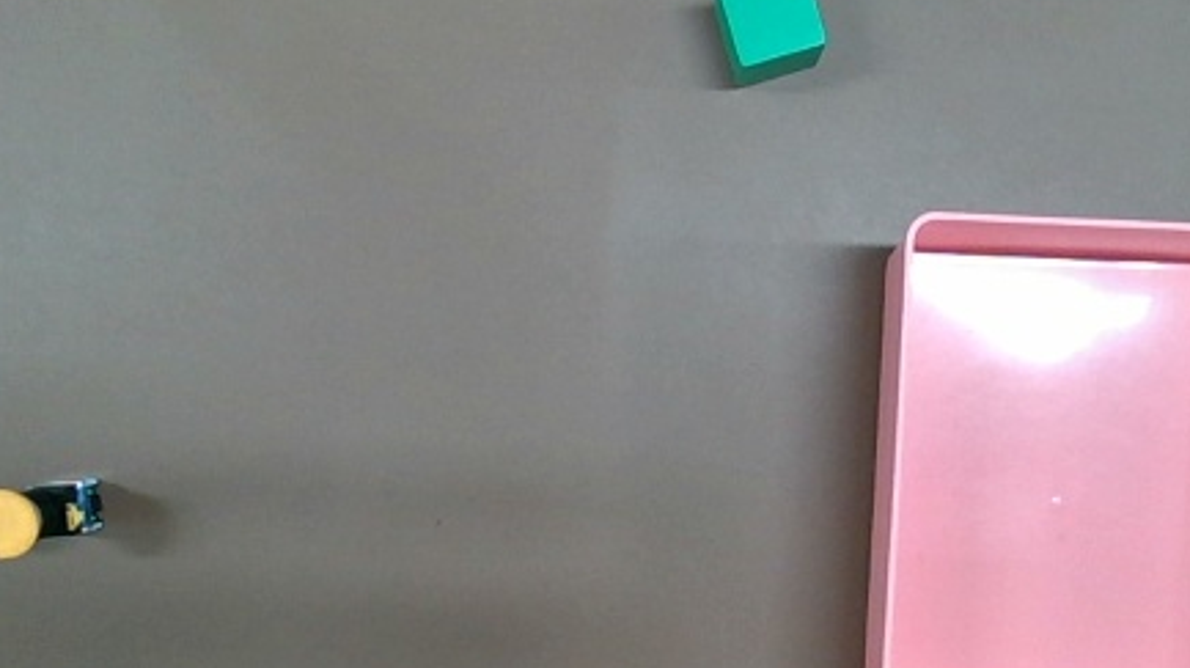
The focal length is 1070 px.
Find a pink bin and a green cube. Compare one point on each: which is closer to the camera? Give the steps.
Pink bin: pixel (1122, 399), depth ≈ 64.1 cm
Green cube: pixel (768, 6), depth ≈ 57.0 cm
Depths: 57.0 < 64.1
Closer: green cube
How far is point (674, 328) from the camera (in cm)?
63.7
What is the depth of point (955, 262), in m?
0.632
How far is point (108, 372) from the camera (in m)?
0.640
